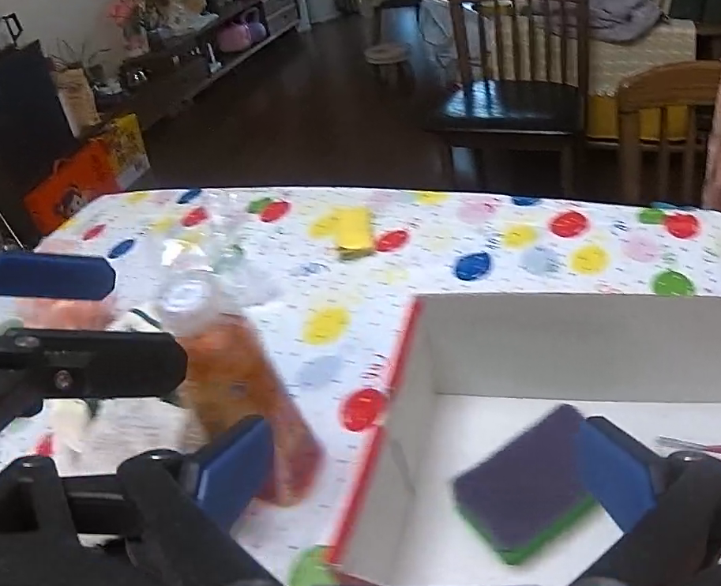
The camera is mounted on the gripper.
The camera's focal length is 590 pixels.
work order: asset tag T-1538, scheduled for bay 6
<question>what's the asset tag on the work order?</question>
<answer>it's T-1538</answer>
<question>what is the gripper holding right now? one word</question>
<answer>nothing</answer>
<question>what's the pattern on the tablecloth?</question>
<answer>colorful balloons on white</answer>
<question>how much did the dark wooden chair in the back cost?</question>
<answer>can't tell from the photo</answer>
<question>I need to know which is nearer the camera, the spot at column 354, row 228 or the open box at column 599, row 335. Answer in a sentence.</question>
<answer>The open box is the nearer one.</answer>
